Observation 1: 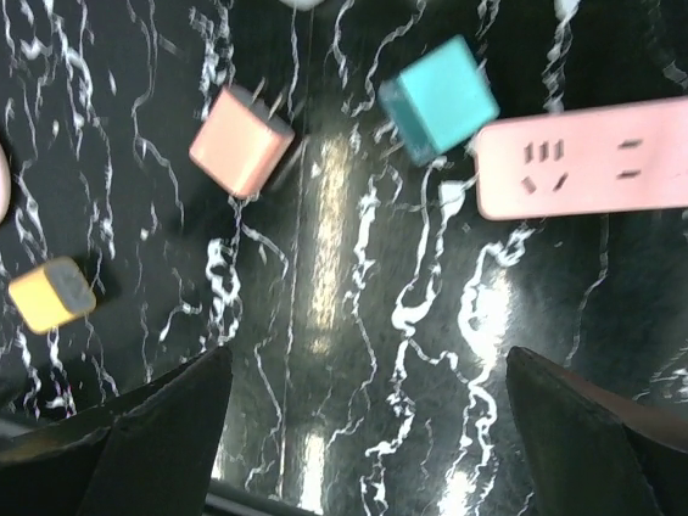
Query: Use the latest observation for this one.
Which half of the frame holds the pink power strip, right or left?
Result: Right.
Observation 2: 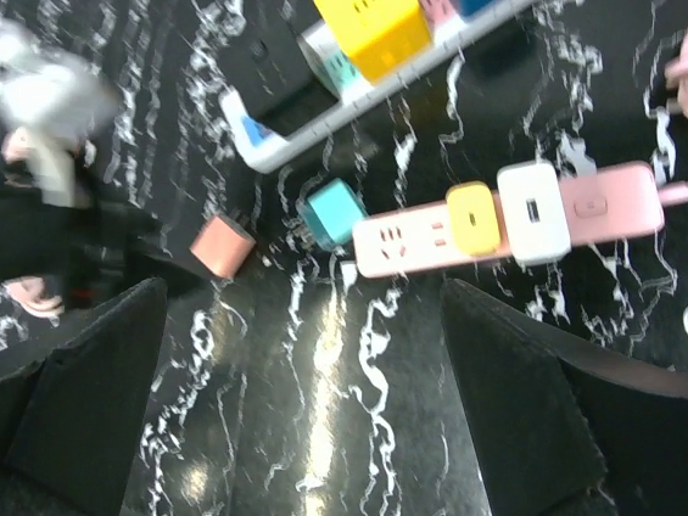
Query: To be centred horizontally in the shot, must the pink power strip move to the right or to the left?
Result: Left.
